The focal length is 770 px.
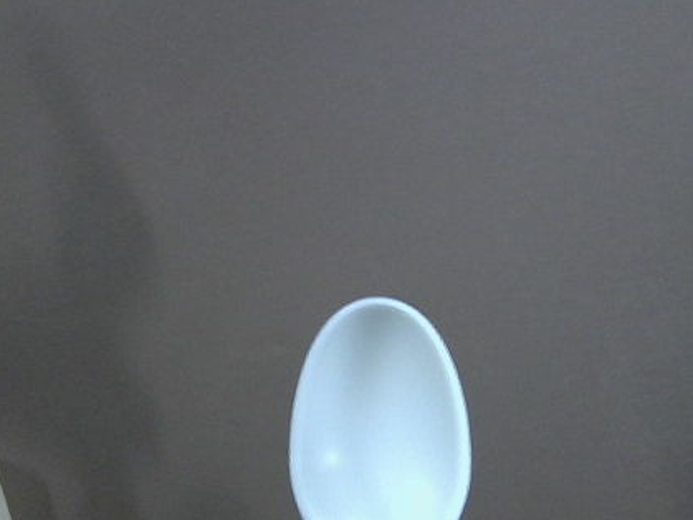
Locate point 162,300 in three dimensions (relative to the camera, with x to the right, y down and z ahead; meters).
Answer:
(-0.059, 0.013, 0.244)

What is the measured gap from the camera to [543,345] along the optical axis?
0.253 metres

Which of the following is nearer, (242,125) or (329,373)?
(329,373)

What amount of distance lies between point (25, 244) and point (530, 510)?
185 millimetres

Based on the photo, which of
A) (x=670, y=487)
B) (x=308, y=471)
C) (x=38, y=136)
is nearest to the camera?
(x=308, y=471)

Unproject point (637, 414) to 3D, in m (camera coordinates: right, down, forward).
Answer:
(0.097, 0.051, 0.256)

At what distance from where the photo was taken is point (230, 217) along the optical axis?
0.799 ft

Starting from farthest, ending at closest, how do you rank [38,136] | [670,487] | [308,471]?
[670,487], [38,136], [308,471]

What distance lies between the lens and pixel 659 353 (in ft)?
0.839

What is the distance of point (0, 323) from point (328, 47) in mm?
135

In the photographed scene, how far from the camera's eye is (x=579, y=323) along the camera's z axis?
253 millimetres

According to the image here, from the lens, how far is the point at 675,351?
0.256 m

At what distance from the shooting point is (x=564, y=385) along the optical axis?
0.254m

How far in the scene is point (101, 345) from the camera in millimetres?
243

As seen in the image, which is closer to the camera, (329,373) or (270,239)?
(329,373)

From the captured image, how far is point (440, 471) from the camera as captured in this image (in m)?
0.153

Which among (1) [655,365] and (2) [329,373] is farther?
(1) [655,365]

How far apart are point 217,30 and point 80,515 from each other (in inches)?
6.32

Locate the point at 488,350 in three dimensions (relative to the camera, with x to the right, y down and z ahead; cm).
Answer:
(4.6, 2.9, 25.1)

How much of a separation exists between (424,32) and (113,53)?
0.096m

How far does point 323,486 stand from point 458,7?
15.9 centimetres

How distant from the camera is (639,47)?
0.250 m

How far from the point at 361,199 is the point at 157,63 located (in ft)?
0.248
